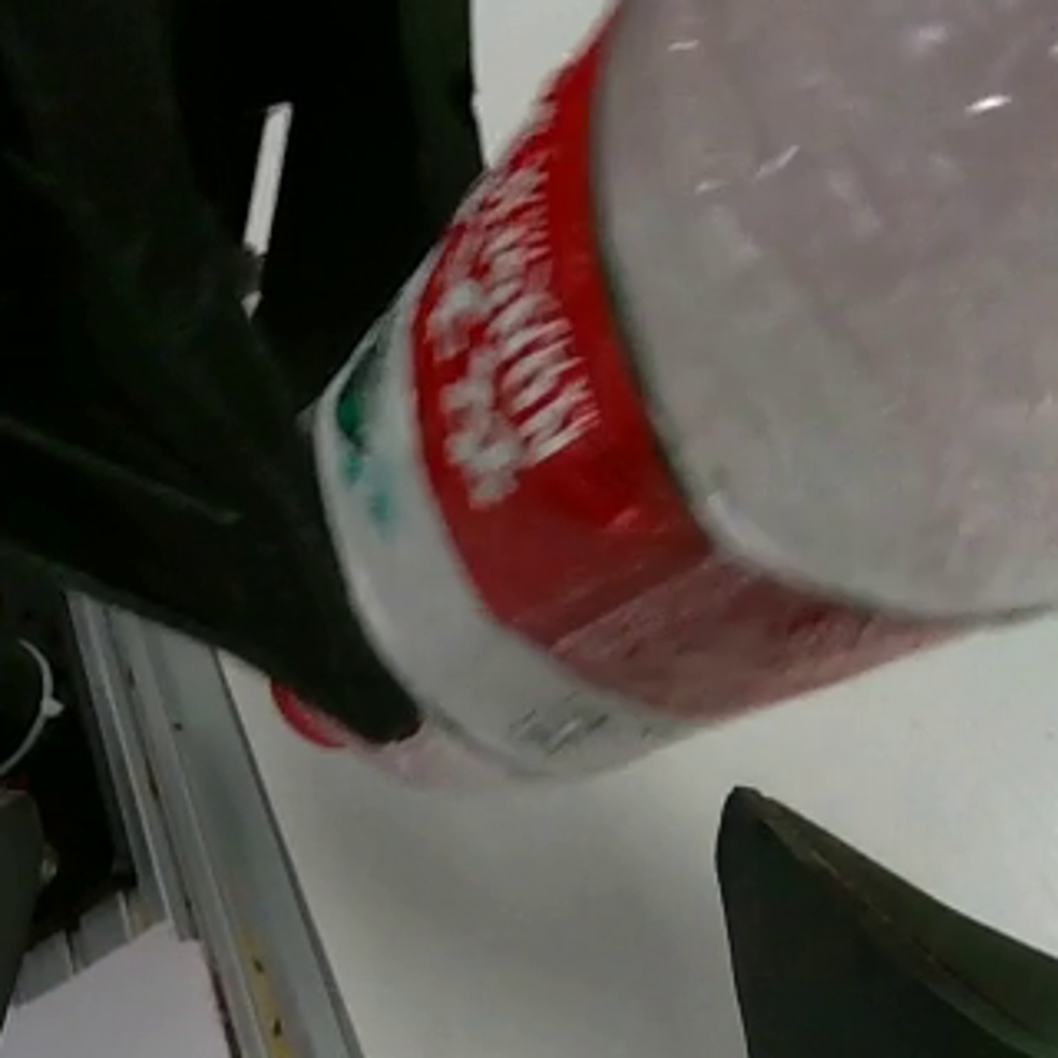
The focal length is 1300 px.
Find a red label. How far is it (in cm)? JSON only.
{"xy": [586, 553], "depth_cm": 12.4}
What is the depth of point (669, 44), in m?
0.093
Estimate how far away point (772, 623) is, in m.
0.121
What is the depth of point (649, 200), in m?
0.097
